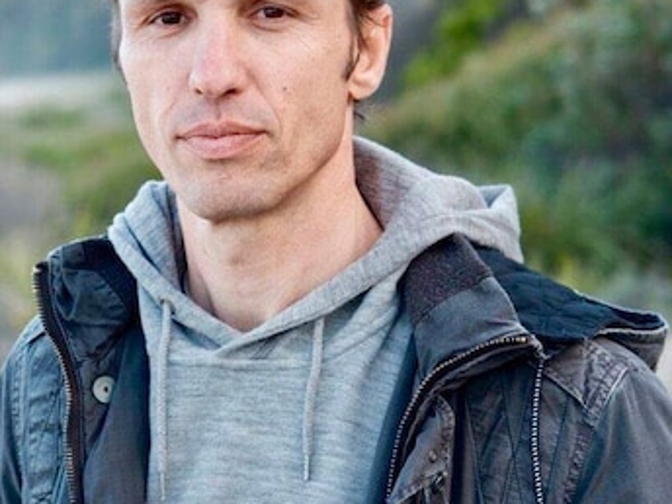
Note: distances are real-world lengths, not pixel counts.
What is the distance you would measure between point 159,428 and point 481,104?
1009 centimetres

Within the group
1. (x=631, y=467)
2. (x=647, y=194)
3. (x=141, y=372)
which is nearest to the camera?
(x=631, y=467)

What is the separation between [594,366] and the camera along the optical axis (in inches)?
67.0

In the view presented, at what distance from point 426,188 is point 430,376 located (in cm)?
42

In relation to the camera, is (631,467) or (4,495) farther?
(4,495)

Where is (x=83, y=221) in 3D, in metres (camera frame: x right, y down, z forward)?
(-2.16, -0.26, 11.34)

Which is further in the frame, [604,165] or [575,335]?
[604,165]

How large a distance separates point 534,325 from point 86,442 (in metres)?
0.67

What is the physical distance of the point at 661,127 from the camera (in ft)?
33.2

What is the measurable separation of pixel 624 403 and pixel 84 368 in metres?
0.77

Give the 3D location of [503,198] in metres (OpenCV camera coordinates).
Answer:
(0.26, -0.09, 2.14)

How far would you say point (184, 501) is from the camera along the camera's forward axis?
6.23 feet

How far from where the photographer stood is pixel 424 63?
14.7 metres

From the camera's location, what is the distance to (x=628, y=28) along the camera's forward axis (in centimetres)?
1042

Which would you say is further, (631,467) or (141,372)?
(141,372)

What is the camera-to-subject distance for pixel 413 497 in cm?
167

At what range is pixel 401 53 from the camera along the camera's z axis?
1673cm

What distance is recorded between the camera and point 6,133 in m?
32.4

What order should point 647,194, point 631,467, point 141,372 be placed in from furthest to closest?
point 647,194, point 141,372, point 631,467

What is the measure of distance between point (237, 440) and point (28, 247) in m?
9.66

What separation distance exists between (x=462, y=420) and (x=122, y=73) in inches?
32.2

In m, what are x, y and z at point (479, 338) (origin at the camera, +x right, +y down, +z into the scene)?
(0.18, 0.11, 1.68)

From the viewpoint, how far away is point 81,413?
6.35 feet
